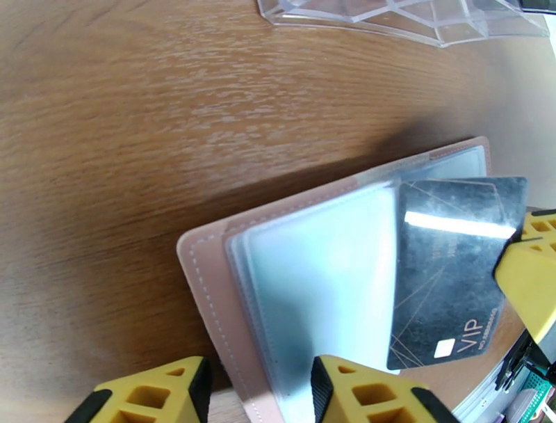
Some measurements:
Input: how much up/down does the arm need to go, in the gripper's frame, to face the black card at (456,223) straight on
Answer in a sentence.
Output: In the end effector frame, the vertical misalignment between the approach axis and the black card is 44 mm up.
Input: does the gripper need to shift left to line up with the black card
Output: Nope.
Input: I need the distance between the fingertips and the wallet at (282,296). Answer in a sentence.
Output: Distance from the claw tips to the wallet at (282,296) is estimated at 24 mm.
